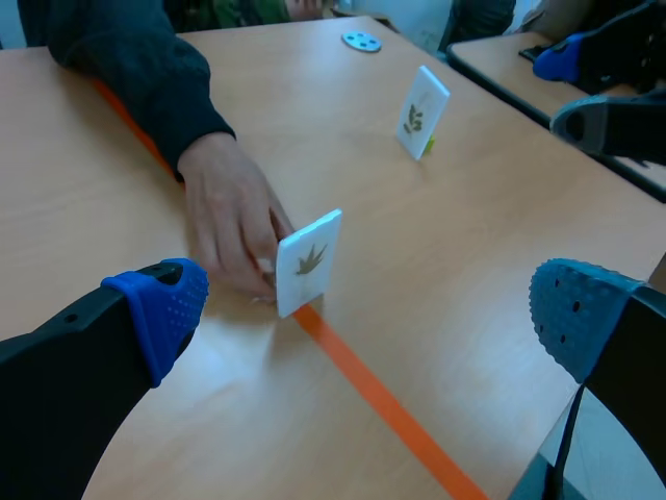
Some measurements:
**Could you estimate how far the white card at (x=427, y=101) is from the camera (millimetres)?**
approx. 504mm

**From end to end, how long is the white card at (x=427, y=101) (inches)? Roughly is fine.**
approx. 4in

